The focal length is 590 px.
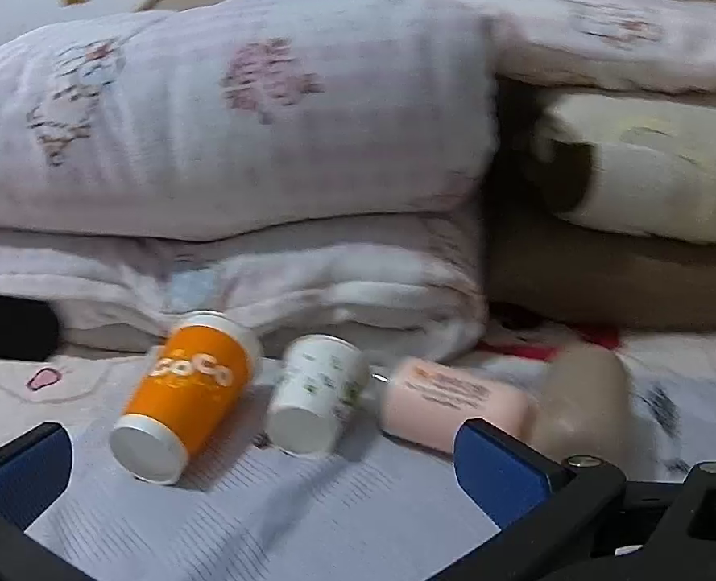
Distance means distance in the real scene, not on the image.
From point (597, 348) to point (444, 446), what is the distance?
0.13m

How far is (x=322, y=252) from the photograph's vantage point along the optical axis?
53.8cm

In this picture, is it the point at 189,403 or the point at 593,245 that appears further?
the point at 593,245

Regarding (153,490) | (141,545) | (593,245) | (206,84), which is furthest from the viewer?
(593,245)

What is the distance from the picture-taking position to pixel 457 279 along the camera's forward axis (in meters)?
0.53

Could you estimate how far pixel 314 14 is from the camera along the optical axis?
49.3cm

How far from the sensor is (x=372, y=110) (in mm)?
473

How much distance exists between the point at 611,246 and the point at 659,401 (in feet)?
0.61

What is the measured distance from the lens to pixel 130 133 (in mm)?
504

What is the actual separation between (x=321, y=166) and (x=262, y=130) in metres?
0.06

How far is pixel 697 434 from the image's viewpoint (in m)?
0.43

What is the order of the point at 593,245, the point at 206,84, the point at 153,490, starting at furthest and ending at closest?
1. the point at 593,245
2. the point at 206,84
3. the point at 153,490

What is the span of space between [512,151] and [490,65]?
0.19 metres

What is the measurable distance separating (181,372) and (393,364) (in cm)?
19.9

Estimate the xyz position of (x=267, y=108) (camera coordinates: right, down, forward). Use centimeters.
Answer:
(-7.2, -15.1, 47.8)

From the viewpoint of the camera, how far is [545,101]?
23.41 inches

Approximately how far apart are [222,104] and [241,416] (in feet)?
0.87

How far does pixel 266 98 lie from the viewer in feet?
1.56

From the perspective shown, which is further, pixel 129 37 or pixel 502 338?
pixel 502 338

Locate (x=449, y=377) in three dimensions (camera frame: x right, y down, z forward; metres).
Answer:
(0.066, 0.062, 0.424)

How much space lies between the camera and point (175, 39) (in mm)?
509

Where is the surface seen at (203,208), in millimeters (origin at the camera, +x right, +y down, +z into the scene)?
(-140, -76, 535)

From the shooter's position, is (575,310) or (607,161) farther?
(575,310)
